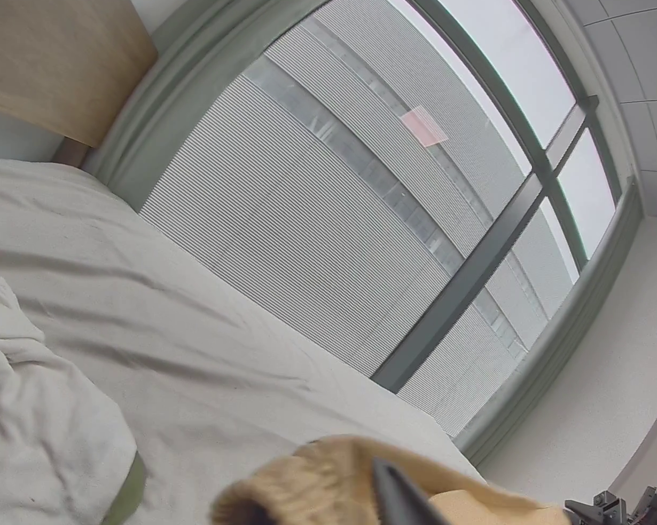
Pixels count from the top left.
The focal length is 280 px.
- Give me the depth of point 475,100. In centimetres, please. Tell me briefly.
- Seen from the camera, point 475,100 lies at a depth of 128 cm.
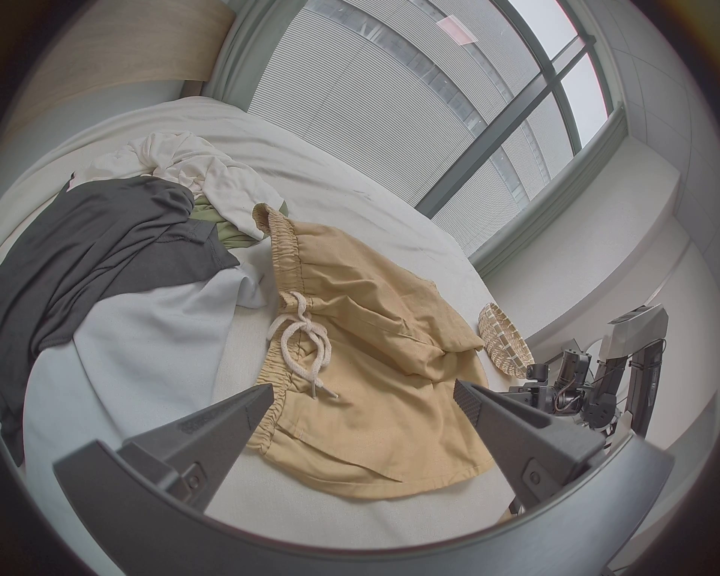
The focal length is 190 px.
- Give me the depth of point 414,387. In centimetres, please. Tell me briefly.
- Seen from the camera, point 414,387 lies at a depth of 25 cm.
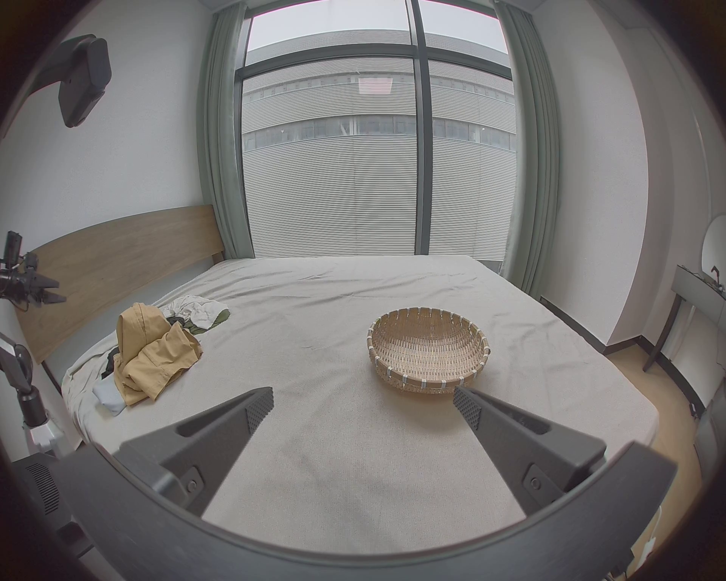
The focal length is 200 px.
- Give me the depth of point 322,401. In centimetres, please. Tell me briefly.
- Seen from the camera, point 322,401 lies at a depth of 35 cm.
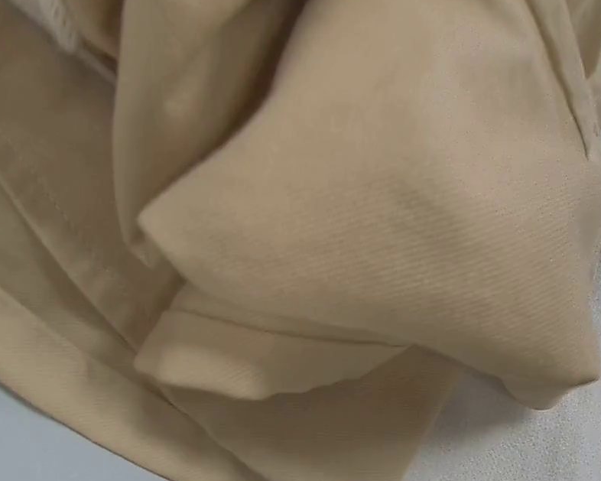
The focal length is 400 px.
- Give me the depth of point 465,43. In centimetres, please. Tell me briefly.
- Seen from the camera, point 465,43 lies at a depth of 6 cm.
